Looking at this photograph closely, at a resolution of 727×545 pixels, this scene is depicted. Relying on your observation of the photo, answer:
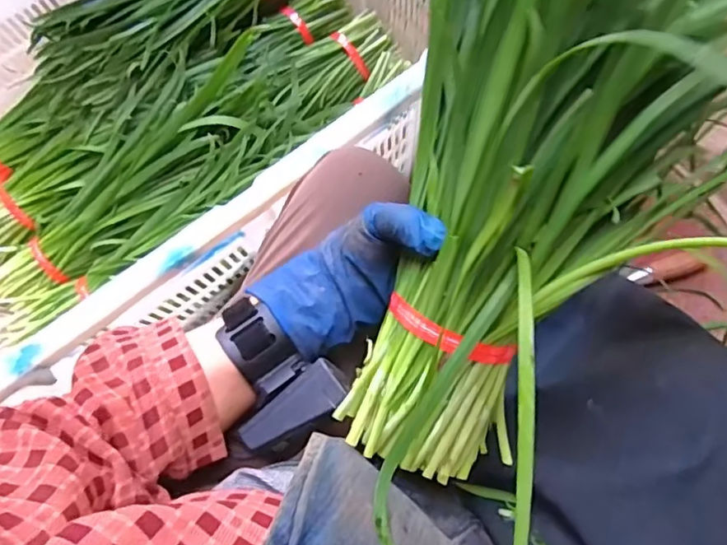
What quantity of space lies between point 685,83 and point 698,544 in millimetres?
266

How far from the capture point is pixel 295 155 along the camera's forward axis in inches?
19.86

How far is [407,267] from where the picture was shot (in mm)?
334

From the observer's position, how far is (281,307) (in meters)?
0.36

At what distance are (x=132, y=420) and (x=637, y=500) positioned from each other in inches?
11.83

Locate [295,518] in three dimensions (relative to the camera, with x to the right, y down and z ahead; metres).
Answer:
(-0.030, 0.108, 0.258)

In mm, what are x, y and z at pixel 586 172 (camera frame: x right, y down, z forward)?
(109, -49, 265)

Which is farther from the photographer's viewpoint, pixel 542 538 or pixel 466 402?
pixel 542 538

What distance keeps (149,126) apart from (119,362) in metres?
0.43

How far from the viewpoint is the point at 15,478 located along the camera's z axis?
261 millimetres

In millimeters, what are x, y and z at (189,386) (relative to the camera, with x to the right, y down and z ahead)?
(-101, 66, 338)

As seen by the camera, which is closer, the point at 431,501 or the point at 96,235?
the point at 431,501

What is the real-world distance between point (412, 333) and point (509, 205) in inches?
3.53

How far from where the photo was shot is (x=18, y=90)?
0.77 m

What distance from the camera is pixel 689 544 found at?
13.09 inches

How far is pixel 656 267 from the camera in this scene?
80.1 centimetres

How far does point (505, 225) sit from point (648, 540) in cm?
21.4

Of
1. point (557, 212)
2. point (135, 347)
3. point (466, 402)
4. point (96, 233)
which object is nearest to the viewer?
point (557, 212)

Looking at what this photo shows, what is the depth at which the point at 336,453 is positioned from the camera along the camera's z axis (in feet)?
1.05

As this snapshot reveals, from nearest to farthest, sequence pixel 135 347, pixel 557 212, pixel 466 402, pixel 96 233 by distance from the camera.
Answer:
1. pixel 557 212
2. pixel 466 402
3. pixel 135 347
4. pixel 96 233

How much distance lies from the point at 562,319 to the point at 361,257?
1.095 ft

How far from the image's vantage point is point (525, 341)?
25.1 cm

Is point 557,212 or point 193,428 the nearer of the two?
point 557,212
